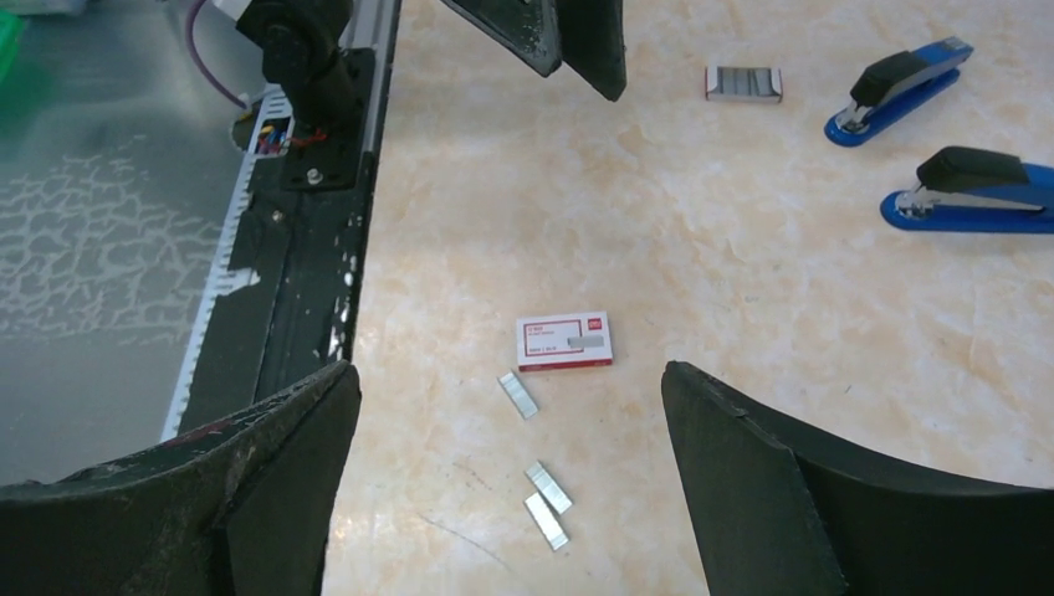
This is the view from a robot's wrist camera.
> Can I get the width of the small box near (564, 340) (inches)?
1.6 in
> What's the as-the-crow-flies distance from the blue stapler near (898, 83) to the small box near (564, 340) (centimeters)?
34.6 cm
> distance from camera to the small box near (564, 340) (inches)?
15.6 in
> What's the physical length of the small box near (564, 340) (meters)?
0.067 m
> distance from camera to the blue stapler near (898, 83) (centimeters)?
43.3 cm
